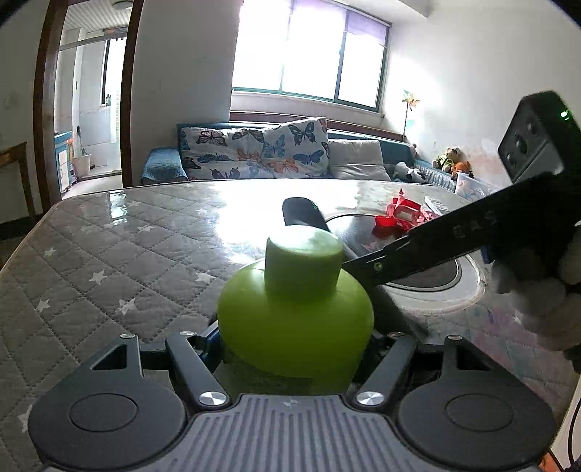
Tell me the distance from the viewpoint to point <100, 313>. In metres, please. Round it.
About 0.2 metres
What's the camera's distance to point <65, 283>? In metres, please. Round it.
About 0.2 metres
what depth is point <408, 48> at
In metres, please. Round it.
About 2.2 metres
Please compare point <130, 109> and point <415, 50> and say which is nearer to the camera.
Point <130, 109>
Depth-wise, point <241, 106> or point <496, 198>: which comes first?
Point <496, 198>
